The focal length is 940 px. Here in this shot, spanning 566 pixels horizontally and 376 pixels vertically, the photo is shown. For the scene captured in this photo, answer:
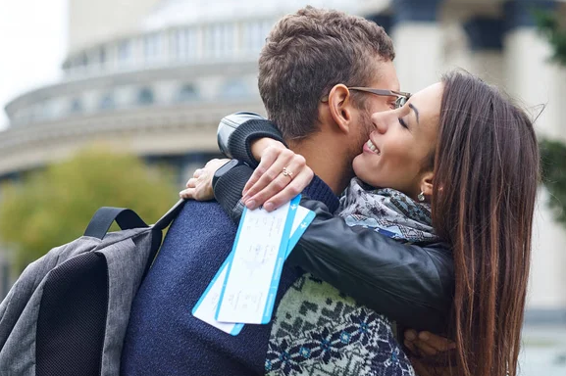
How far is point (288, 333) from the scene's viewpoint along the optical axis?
251cm

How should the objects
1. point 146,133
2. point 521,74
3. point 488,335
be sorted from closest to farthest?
point 488,335, point 521,74, point 146,133

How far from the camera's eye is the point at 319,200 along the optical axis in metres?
2.79

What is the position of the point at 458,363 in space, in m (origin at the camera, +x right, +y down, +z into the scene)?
(0.49, 0.49, 2.60)

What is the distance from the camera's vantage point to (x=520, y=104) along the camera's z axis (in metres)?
3.02

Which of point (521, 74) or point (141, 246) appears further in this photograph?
point (521, 74)

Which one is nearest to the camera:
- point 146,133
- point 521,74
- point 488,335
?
point 488,335

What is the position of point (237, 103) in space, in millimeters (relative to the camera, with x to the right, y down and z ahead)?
(-2600, -4889, 54212)

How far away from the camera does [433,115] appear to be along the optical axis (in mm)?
2803

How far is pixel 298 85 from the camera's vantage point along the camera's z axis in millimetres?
2929

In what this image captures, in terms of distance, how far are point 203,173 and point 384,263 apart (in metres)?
0.76

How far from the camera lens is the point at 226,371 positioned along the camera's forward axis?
259 cm

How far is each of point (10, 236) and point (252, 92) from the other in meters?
22.1

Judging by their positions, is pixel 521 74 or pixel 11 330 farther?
pixel 521 74

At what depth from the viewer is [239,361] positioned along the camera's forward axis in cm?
257

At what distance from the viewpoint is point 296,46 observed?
292 centimetres

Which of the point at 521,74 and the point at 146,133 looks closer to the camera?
the point at 521,74

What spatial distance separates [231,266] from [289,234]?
0.18 meters

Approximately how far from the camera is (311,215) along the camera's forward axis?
2.55 meters

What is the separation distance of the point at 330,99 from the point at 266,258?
0.66 metres

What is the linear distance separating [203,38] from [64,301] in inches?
2502

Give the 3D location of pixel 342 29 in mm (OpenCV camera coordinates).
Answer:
(187, -494, 2935)

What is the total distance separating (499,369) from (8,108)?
69799mm
